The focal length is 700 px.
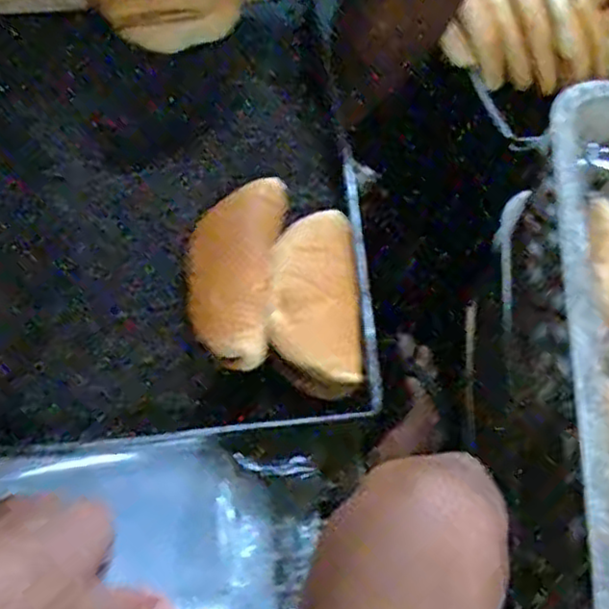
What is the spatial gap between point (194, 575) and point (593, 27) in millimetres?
653

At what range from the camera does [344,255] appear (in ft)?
1.823

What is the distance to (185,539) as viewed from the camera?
1.605 feet

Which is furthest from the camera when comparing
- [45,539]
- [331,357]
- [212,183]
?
[212,183]

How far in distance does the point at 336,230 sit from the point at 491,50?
31.9 centimetres

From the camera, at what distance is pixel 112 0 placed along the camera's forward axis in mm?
651

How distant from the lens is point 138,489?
489 millimetres

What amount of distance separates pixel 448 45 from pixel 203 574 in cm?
53.7

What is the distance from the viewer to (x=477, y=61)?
71.2cm

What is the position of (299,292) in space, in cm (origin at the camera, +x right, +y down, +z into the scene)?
(-0.4, -0.9, 52.7)

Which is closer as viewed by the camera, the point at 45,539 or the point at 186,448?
the point at 45,539

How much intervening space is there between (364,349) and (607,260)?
19.5cm

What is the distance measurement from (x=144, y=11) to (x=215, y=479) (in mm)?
451

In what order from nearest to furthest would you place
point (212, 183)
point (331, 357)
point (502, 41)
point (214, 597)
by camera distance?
point (214, 597), point (331, 357), point (212, 183), point (502, 41)

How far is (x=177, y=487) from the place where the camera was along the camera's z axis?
0.493 meters

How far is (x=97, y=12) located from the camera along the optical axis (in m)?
0.650

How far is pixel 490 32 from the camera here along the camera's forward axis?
72.5 cm

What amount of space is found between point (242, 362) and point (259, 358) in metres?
0.013

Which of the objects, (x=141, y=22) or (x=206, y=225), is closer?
(x=206, y=225)

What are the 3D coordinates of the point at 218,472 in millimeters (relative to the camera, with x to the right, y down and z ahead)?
(-61, 120, 499)

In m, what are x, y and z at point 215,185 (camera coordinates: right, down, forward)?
(-0.082, -0.109, 0.639)

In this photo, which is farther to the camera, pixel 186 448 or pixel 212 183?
pixel 212 183

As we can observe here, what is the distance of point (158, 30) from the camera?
69.6 centimetres
